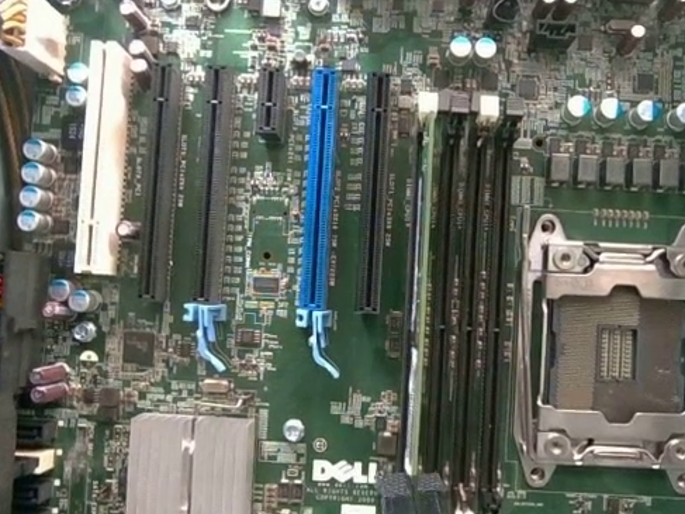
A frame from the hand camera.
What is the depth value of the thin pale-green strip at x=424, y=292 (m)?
around 0.190 metres
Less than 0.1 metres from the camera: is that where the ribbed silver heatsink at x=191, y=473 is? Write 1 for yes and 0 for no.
0
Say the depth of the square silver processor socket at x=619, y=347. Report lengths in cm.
around 20.3 centimetres
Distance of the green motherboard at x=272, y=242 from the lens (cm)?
around 21.9 centimetres
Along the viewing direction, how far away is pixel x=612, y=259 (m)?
around 0.203 metres
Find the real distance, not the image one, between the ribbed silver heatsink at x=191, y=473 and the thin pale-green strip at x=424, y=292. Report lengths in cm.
around 10.9 centimetres
